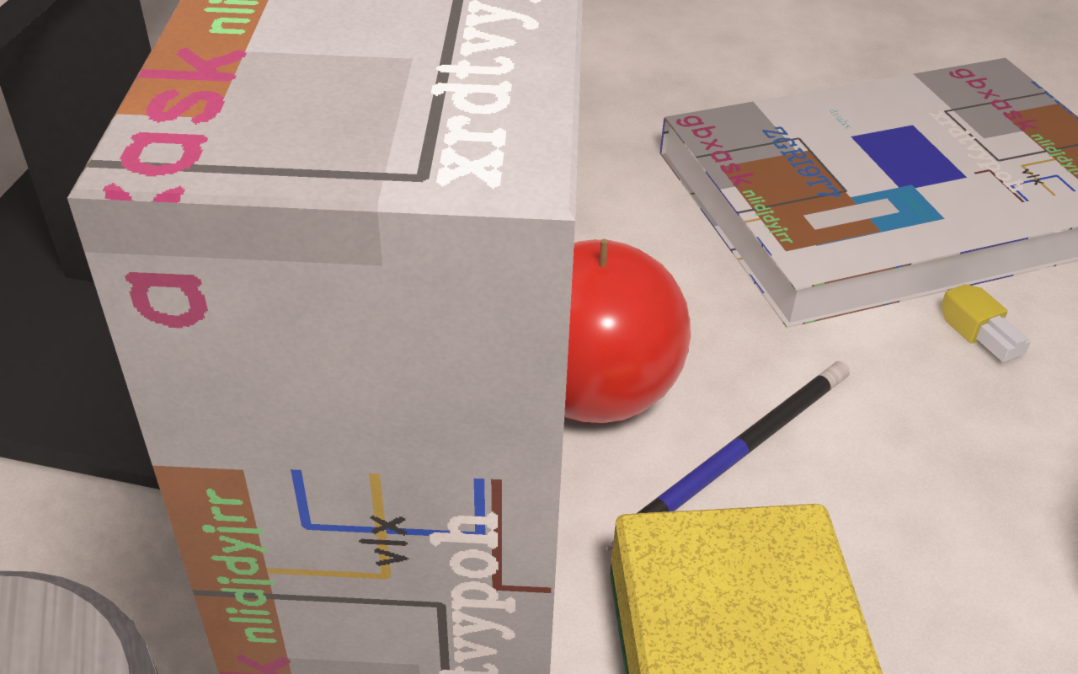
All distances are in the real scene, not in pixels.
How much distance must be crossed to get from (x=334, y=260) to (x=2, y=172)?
1.429 ft

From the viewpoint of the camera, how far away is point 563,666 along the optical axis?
34.1 centimetres

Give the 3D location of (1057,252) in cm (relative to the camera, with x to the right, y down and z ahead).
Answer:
(21.6, -3.5, 48.0)

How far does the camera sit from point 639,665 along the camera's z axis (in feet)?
1.022

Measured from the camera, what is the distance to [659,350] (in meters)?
0.379

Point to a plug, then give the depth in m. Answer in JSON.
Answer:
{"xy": [983, 321], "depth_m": 0.440}

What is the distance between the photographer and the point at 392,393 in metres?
0.157

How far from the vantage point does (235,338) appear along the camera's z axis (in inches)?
5.95

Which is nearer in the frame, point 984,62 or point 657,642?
point 657,642

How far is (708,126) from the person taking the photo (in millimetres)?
517

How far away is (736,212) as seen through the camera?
473mm

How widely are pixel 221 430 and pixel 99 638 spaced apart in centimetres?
8.2

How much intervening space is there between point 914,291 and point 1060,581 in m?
0.138

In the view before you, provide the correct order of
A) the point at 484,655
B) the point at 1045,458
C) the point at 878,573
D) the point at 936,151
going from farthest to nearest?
the point at 936,151 → the point at 1045,458 → the point at 878,573 → the point at 484,655

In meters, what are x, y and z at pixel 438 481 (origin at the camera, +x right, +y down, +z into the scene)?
(-0.015, 0.021, 0.170)

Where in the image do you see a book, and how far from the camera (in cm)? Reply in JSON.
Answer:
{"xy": [885, 186], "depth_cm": 48.7}

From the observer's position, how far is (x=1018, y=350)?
0.435 m

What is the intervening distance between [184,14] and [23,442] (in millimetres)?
264

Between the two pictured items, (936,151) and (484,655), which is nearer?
(484,655)
